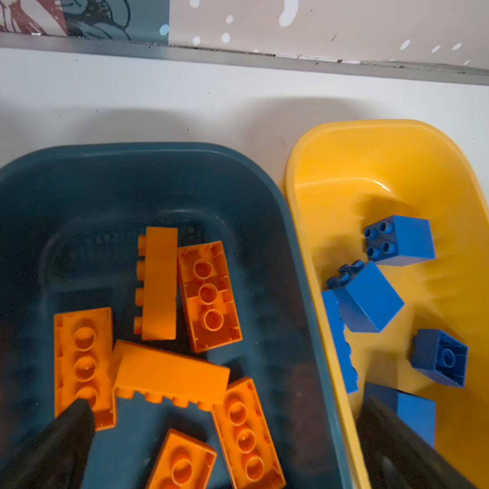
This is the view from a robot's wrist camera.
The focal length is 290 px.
Plotting raw top-origin pixel (x, y) centers on a standard y-up chart, which point sits nearer the chart's top, the orange brick at <249, 453> or the blue brick at <399, 236>? the orange brick
If the gripper were lined up over the orange brick at <249, 453> but meant to reach the blue brick at <399, 236>, which way should it shift in the image, right or left? right
Relative to the blue brick at <399, 236>, does the gripper go toward or away from it when sliding slightly left in the camera's view? away from
